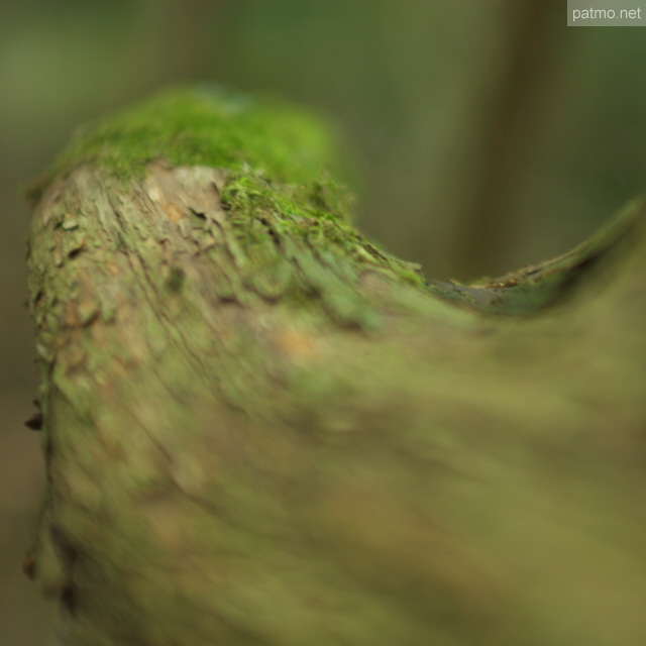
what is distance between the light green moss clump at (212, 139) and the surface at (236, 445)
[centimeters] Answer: 12.3 centimeters
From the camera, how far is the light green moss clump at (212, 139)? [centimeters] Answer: 30.4 centimeters
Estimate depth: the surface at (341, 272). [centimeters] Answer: 23.8 centimeters
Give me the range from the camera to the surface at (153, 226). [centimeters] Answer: 24.8 centimeters
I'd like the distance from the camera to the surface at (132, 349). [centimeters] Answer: 23.3 centimeters
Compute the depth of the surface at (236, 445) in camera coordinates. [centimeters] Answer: 22.1 centimeters
